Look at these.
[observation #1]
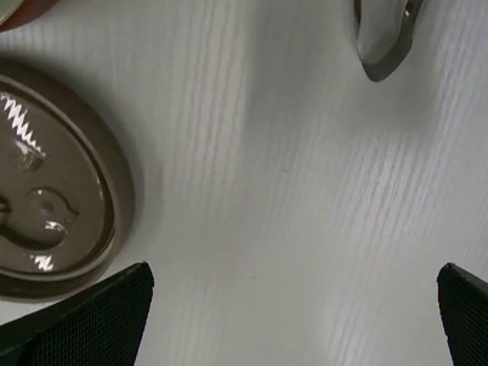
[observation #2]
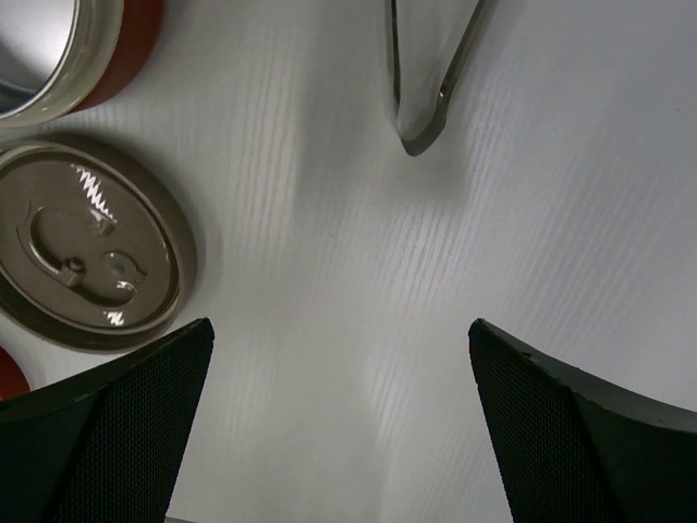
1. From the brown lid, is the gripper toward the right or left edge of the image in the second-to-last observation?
Right
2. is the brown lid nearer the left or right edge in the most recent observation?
Left
